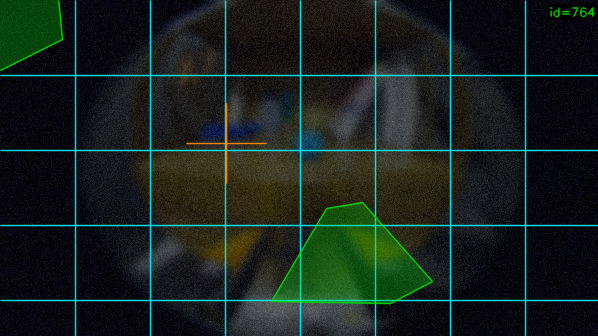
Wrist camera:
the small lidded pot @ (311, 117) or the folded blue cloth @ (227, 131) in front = The folded blue cloth.
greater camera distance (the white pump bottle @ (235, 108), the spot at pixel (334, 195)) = The white pump bottle @ (235, 108).
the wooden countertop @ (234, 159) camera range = 0.16 m.
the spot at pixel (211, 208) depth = 0.14 m.
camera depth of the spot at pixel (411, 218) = 0.15 m.
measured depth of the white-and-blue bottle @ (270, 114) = 0.39 m.
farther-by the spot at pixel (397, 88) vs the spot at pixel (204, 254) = 0.17 m.
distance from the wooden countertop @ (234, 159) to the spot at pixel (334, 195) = 0.11 m.
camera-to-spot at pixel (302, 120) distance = 0.38 m.
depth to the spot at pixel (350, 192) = 0.13 m.
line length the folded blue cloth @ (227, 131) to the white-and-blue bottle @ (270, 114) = 0.14 m.
